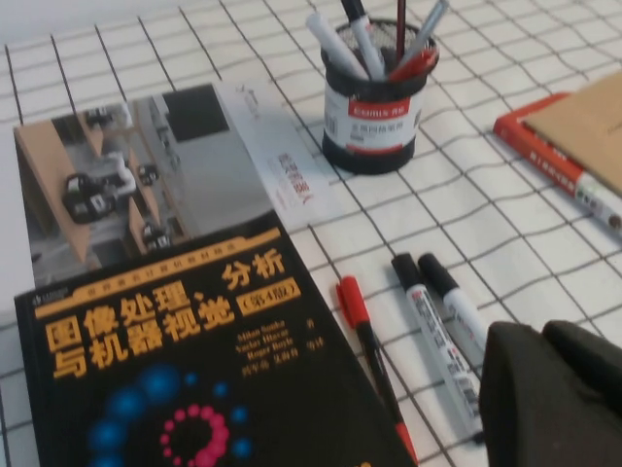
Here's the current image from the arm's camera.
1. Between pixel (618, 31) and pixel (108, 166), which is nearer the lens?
pixel (108, 166)
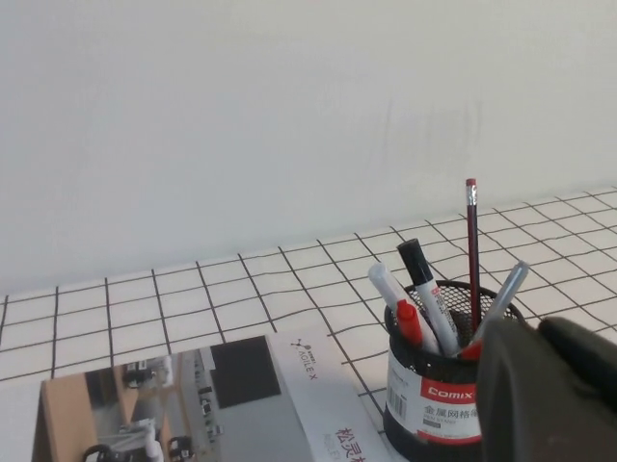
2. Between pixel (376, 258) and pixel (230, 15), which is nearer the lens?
pixel (230, 15)
